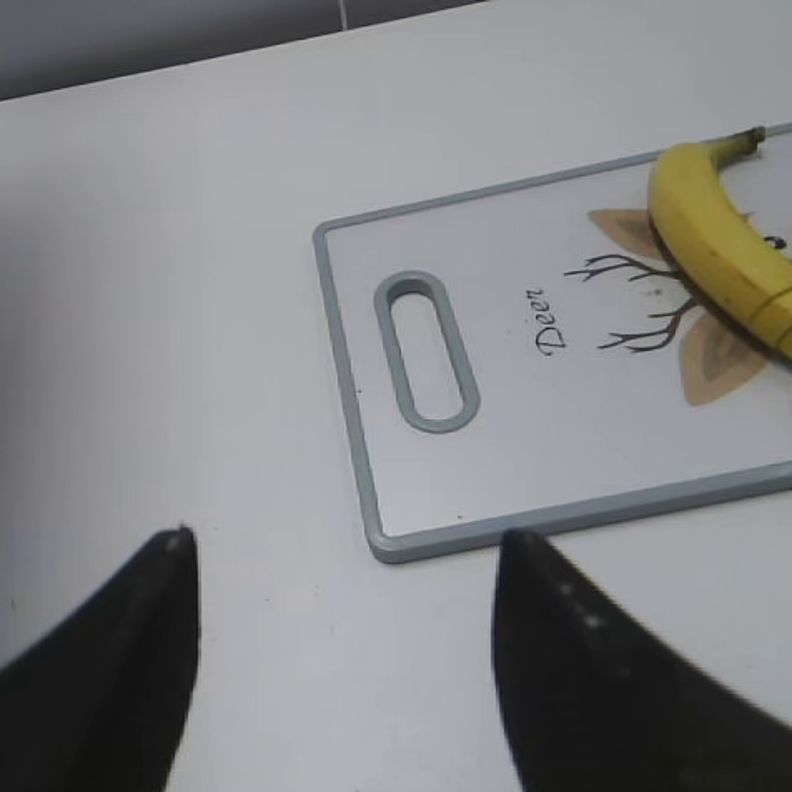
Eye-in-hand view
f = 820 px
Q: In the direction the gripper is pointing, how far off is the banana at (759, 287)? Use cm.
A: 26.1
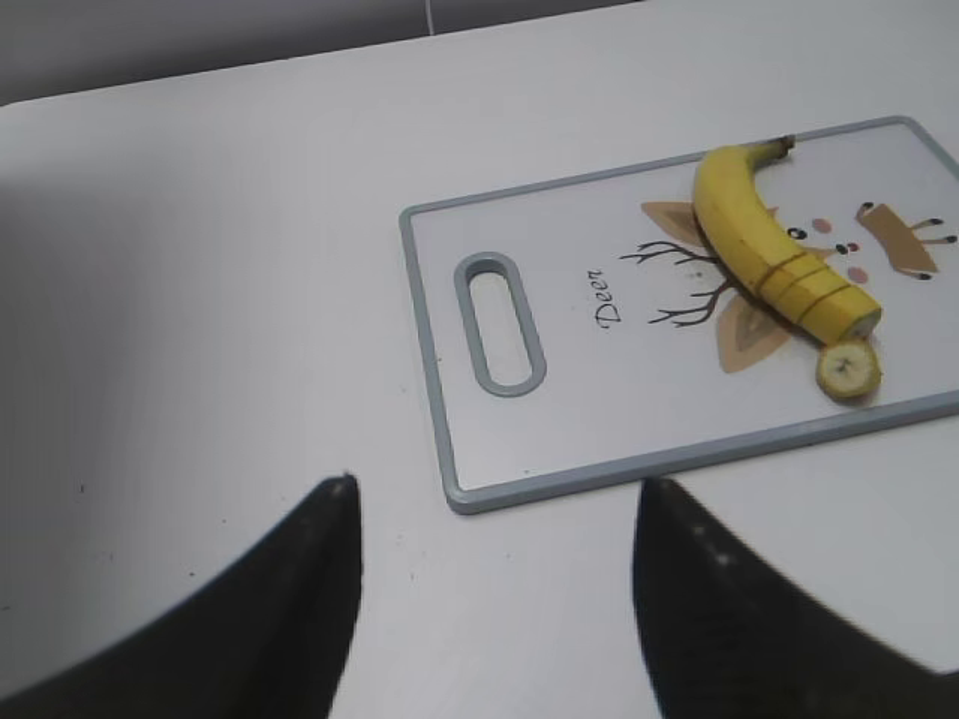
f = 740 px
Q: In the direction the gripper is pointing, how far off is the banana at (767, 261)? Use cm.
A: 28.2
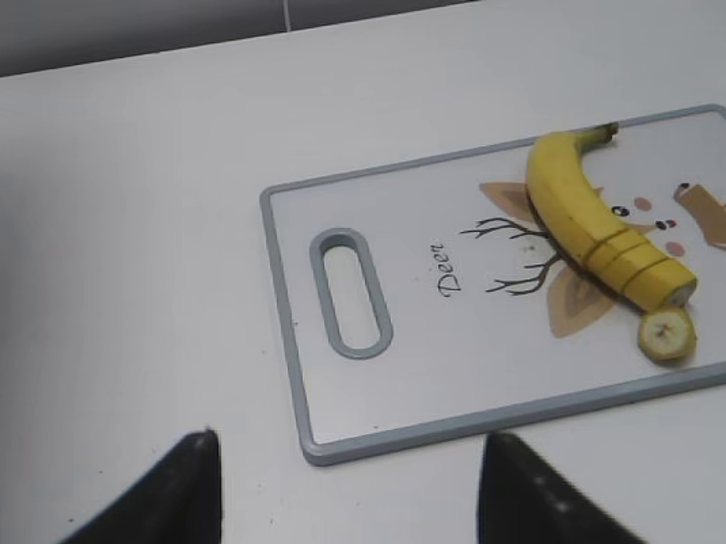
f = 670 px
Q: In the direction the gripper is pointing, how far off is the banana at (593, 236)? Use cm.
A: 28.1
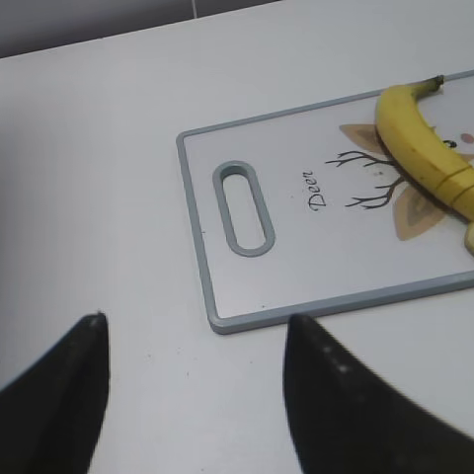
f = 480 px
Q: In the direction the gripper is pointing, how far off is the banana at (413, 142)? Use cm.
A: 28.9
